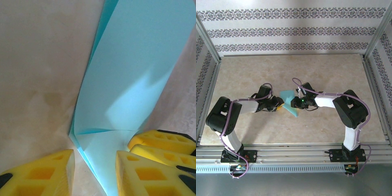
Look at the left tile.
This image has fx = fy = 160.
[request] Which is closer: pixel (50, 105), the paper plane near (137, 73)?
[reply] pixel (50, 105)
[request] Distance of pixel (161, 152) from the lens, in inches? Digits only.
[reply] 5.1
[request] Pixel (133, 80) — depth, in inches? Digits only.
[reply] 4.8
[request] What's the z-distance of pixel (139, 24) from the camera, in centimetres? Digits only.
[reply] 10.3
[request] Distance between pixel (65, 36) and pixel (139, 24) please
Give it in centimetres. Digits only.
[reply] 5.6
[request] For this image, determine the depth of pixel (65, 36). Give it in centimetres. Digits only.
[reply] 6.9
